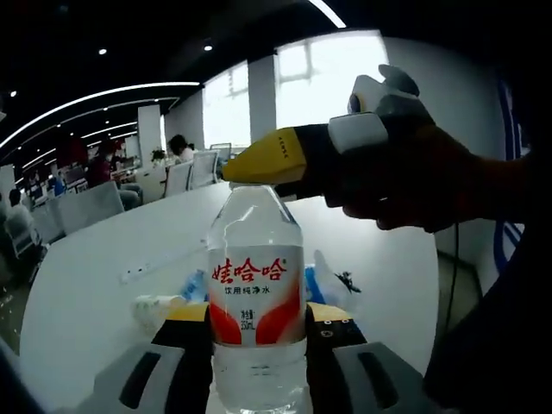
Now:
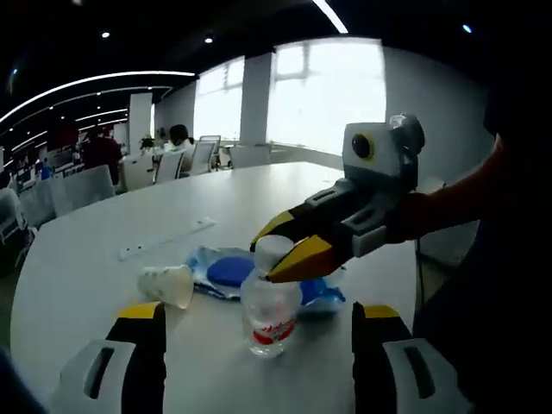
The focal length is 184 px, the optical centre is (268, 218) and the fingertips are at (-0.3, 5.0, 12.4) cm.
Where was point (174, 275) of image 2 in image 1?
[165, 306]
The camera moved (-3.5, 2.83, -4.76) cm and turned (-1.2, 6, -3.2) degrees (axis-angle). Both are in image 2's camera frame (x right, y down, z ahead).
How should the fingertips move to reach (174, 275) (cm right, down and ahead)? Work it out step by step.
Match in image 1: (165, 306)
Lens distortion: too large to triangulate
Estimated depth ≈ 25.0 cm
Right of the camera ≈ -14.7 cm
Down from the camera ≈ 8.8 cm
From the fingertips = (right, down, depth) − fingertips = (-14.7, 8.8, 25.0) − (-0.3, 5.0, 12.4) = (-14.4, 3.8, 12.6) cm
Between the fingers? no
